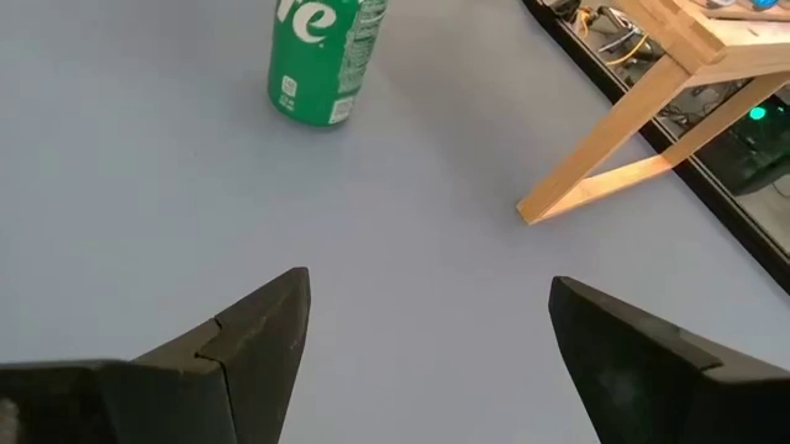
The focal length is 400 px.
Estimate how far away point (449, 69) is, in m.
0.424
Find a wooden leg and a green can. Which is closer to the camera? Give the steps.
Wooden leg: pixel (664, 79), depth ~ 21.8 cm
Green can: pixel (325, 36), depth ~ 24.8 cm
Comparison: 21.8 < 24.8
Closer: wooden leg
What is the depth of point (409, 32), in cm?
43.6
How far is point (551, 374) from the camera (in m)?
0.260
